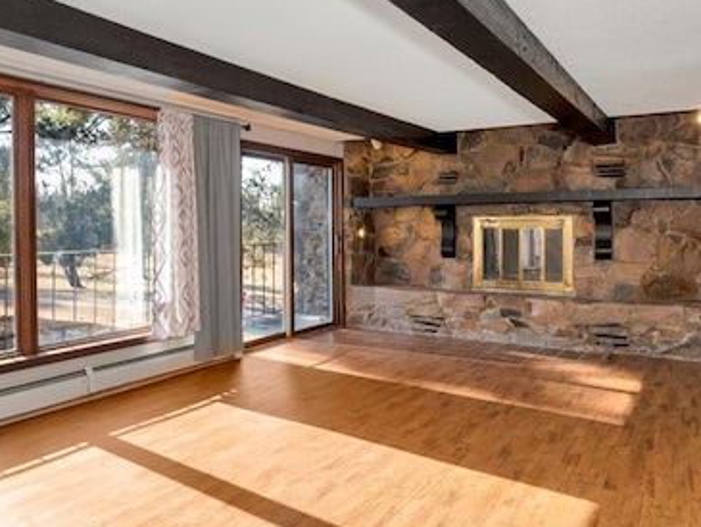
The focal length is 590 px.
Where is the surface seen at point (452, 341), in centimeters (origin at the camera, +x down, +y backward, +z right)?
(84, -654, 112)

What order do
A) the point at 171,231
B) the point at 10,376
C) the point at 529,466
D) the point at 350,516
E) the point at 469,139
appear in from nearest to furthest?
the point at 350,516
the point at 529,466
the point at 10,376
the point at 171,231
the point at 469,139

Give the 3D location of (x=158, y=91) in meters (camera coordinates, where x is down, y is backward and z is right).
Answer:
(-1.36, -4.65, -1.51)

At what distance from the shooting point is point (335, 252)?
7466 mm

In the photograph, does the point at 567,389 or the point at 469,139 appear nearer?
the point at 567,389

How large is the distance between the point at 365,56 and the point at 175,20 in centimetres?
117

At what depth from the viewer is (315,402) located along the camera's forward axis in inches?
173

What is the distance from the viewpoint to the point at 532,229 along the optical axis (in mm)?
6594

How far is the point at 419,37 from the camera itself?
3.15m

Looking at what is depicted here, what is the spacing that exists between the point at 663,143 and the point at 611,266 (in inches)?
53.1

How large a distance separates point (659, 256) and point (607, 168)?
3.41ft

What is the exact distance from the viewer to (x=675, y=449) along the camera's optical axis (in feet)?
11.2

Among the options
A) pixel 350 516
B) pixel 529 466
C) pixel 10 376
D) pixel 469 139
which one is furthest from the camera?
pixel 469 139

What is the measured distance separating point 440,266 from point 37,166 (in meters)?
4.56

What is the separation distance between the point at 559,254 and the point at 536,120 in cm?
154

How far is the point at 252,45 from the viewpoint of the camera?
10.7 ft

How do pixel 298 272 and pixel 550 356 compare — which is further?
pixel 298 272

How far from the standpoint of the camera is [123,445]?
142 inches

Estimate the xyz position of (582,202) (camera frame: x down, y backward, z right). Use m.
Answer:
(-0.66, -6.31, 2.51)

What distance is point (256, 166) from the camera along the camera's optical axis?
631 centimetres

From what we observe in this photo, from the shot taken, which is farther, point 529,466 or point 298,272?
point 298,272

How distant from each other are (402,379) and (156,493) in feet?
8.08

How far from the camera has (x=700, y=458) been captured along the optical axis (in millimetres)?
3266
